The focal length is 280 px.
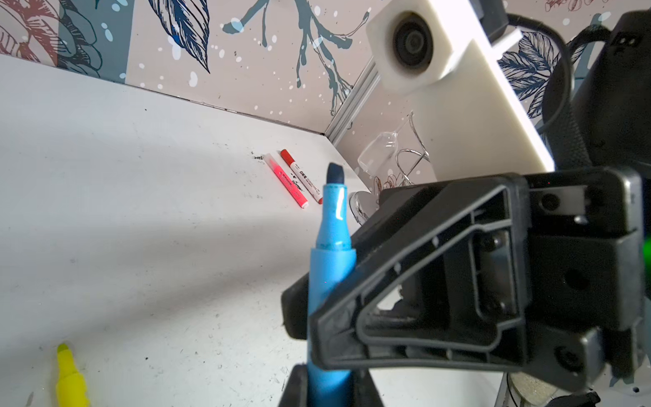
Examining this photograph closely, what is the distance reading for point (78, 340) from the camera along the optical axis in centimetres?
21.7

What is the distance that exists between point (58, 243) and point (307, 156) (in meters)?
0.505

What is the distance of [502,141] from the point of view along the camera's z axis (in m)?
0.113

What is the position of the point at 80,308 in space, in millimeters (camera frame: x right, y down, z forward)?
(-203, 82, 232)

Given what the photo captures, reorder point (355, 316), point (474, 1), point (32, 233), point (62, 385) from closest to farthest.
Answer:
point (355, 316) → point (474, 1) → point (62, 385) → point (32, 233)

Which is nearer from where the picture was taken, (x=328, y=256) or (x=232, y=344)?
(x=328, y=256)

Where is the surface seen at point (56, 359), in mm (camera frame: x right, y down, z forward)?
(-196, 107, 203)

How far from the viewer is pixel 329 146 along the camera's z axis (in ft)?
2.738

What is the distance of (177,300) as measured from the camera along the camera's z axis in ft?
0.924

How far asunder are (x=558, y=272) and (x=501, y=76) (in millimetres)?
68

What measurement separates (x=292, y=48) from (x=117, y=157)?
0.455 meters

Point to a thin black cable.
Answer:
(567, 56)

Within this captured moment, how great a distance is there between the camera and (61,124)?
0.349m

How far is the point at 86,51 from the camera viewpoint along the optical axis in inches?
17.94

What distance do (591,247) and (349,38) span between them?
76.4cm

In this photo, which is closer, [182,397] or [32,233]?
[182,397]

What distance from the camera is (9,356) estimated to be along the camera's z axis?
0.191 metres

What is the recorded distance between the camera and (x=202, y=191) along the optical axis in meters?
0.407
